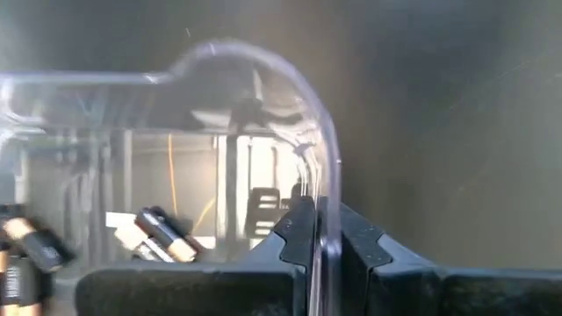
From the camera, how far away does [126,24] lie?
0.204 m

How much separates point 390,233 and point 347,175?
0.044 meters

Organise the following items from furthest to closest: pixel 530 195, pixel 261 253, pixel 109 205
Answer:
pixel 109 205, pixel 530 195, pixel 261 253

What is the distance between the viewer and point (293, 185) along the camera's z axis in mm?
176

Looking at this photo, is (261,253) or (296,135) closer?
(261,253)

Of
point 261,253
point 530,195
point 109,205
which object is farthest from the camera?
point 109,205

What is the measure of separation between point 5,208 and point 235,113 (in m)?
0.163

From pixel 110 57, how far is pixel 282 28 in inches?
4.89

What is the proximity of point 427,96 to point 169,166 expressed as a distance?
168 mm

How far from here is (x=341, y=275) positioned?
76mm

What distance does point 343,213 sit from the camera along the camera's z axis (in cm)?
8.7

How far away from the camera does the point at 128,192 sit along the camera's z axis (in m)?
0.185

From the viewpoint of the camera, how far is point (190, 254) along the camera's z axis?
167mm

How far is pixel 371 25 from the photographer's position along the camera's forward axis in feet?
0.593

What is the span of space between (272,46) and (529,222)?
0.187 meters

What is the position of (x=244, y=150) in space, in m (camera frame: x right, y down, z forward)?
(-0.025, -0.007, 0.180)

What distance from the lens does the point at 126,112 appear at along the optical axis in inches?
7.53

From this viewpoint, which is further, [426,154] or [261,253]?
[426,154]

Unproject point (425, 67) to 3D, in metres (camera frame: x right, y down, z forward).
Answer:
(0.088, -0.058, 0.175)

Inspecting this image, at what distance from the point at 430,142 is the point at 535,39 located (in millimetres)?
85

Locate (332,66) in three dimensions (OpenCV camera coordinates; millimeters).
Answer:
(31, -61, 183)

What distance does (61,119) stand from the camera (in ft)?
0.638

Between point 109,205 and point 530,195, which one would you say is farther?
point 109,205
